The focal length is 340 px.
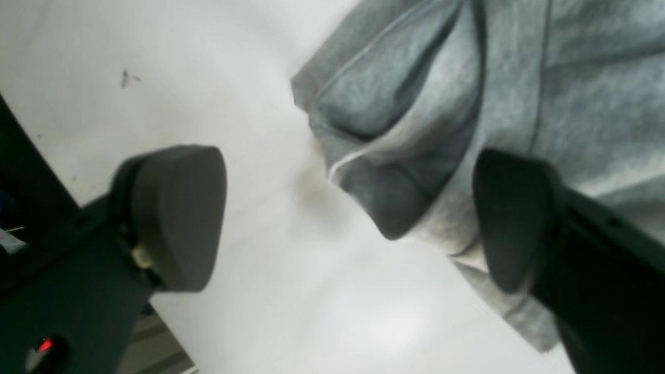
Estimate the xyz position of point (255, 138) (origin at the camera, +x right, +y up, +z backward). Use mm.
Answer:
(-51, 33, -234)

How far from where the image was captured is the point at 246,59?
242mm

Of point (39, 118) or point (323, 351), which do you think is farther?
point (39, 118)

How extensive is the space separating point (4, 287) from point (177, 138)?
0.218 metres

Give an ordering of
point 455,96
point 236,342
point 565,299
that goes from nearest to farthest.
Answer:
point 565,299 → point 455,96 → point 236,342

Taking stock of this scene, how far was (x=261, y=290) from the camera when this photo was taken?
0.224 m

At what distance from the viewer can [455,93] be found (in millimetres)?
161

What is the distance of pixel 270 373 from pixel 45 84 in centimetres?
29.0

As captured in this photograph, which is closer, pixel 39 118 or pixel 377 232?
pixel 377 232

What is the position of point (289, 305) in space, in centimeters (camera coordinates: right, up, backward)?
(-2.7, -7.5, -21.9)

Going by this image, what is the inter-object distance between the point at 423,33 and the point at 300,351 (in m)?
0.195

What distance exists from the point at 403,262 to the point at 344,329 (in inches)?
2.15

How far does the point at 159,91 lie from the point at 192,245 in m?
0.219

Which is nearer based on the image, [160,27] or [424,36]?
[424,36]

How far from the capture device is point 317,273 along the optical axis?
0.215 meters

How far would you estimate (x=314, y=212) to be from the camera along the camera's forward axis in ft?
0.717

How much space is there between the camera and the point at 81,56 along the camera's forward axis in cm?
28.2

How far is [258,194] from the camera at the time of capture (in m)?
0.230

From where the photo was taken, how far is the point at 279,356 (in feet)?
0.717

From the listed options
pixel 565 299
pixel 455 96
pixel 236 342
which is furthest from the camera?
pixel 236 342

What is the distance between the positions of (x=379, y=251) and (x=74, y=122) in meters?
0.258

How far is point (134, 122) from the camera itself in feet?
0.860

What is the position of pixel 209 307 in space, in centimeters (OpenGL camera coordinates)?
(-8.2, -8.1, -23.4)
